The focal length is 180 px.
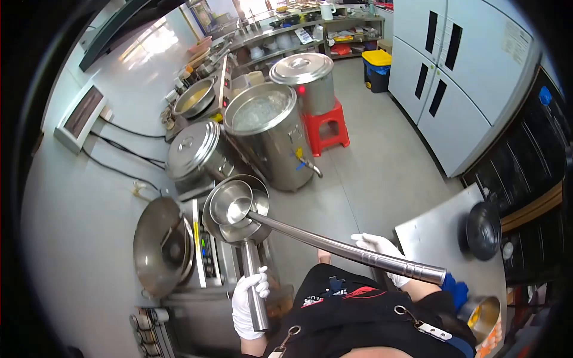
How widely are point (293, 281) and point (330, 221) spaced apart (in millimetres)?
550

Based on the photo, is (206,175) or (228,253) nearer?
(228,253)

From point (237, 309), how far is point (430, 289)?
1.497 ft

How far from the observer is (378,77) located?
1.594 meters

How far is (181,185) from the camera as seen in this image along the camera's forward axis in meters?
0.895

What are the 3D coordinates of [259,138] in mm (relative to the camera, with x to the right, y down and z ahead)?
(-232, -300, 1060)

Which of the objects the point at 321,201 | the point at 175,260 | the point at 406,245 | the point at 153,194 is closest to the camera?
the point at 406,245

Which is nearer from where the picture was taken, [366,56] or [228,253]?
[228,253]

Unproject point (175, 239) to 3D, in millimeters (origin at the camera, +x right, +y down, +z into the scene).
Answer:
(-585, 243, 710)

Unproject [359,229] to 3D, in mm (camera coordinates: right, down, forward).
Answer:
(477, 322, 1345)

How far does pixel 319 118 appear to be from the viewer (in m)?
1.368

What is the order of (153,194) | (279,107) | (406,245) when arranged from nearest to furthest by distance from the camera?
(406,245), (153,194), (279,107)

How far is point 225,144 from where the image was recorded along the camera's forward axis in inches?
38.17

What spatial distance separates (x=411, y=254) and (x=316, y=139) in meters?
1.259

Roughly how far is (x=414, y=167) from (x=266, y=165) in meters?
1.270

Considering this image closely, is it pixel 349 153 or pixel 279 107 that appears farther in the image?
pixel 349 153

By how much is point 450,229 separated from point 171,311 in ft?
4.344

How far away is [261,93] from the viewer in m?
1.049

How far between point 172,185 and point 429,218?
1.308 metres

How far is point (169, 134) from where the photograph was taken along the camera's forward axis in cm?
112.2

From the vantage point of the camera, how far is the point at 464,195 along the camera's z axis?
0.556 m

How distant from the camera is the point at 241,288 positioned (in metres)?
0.333

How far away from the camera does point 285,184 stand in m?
1.456
